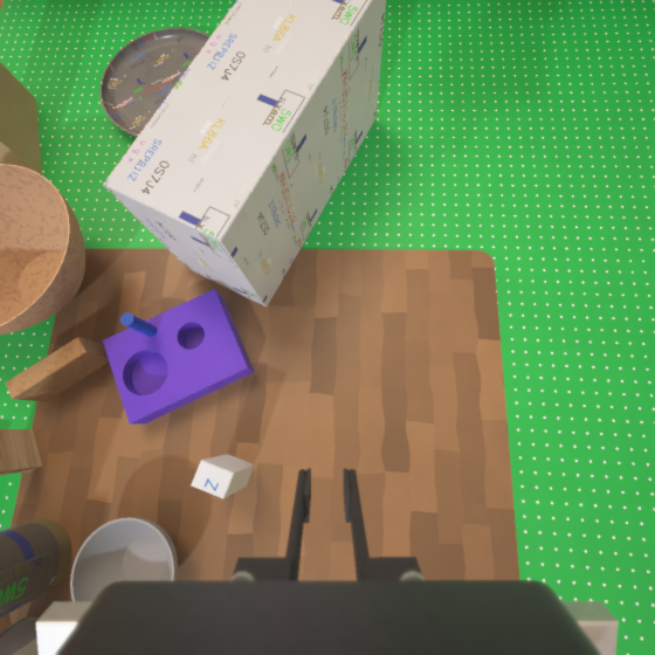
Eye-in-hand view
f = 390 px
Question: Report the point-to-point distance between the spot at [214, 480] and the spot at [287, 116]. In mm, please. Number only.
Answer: 268

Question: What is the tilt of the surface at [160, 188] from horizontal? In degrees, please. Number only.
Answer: 0

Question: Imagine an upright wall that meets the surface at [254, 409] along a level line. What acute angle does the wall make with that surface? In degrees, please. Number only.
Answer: 90

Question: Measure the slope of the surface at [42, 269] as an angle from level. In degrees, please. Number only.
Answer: 0

